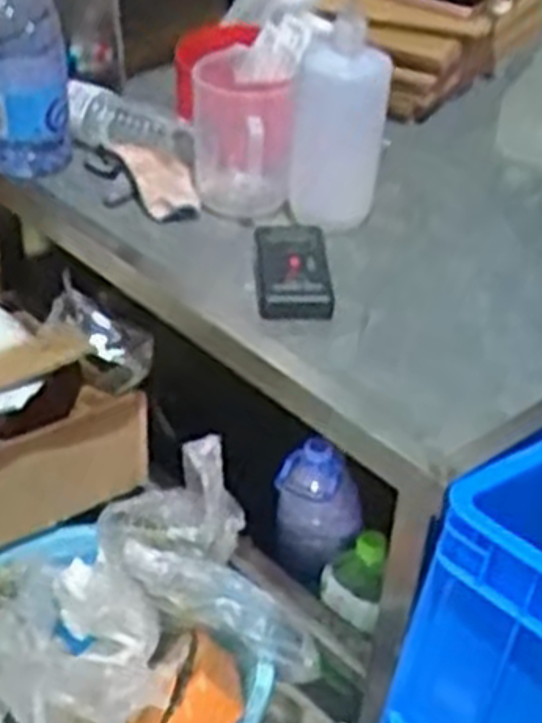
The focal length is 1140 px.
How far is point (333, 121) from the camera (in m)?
1.11
